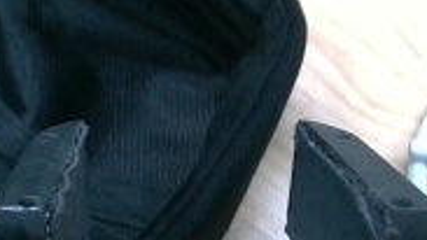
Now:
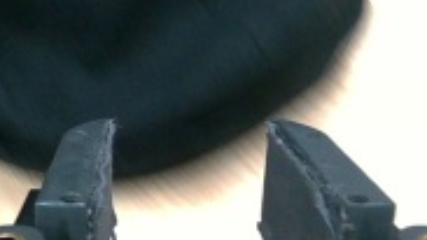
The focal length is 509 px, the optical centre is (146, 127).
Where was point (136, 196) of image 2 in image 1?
out of view
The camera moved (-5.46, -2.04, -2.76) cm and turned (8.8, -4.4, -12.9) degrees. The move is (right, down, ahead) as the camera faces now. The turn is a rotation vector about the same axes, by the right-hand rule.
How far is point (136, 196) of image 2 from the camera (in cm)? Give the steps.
Match in image 1: out of view, so can't triangulate
Depth by eye ≈ 20.0 cm
